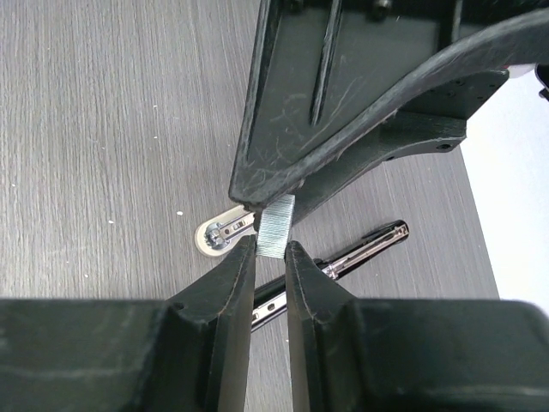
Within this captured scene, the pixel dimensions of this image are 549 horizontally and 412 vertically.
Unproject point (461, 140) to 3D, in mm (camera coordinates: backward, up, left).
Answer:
(-179, 35, -100)

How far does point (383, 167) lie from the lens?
0.487 m

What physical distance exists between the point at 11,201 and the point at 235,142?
21.2 centimetres

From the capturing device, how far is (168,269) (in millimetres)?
312

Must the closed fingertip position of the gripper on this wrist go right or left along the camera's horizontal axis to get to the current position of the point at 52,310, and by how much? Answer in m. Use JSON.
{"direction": "left", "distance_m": 0.019}

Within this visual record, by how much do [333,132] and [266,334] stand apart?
0.282 metres

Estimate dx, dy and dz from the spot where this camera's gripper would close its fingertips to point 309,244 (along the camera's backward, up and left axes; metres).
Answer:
(-0.245, -0.027, -0.042)

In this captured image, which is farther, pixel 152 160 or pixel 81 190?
pixel 152 160

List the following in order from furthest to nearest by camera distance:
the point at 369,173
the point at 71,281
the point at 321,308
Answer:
the point at 369,173 → the point at 71,281 → the point at 321,308

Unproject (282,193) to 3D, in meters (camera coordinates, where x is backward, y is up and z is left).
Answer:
(-0.109, 0.004, -0.002)

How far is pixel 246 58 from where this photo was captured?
1.362 feet

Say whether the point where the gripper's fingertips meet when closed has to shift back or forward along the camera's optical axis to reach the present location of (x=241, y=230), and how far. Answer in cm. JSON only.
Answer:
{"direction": "forward", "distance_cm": 20.1}

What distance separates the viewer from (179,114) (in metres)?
0.355

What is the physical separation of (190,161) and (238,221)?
0.079m

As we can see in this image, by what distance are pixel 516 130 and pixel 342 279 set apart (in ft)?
1.305

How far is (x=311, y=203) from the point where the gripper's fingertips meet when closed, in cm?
3.6

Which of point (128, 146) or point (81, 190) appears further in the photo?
point (128, 146)

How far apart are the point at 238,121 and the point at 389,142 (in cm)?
24.4

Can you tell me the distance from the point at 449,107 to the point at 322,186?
76mm

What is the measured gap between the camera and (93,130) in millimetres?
309

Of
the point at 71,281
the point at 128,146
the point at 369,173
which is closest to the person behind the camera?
the point at 71,281

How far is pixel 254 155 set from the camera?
109 mm

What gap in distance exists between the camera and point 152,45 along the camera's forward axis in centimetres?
35.8

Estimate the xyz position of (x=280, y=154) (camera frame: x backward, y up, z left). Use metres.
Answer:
(-0.109, 0.017, -0.001)

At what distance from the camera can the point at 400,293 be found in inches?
17.49

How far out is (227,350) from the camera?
0.065m

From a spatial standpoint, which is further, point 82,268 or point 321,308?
point 82,268
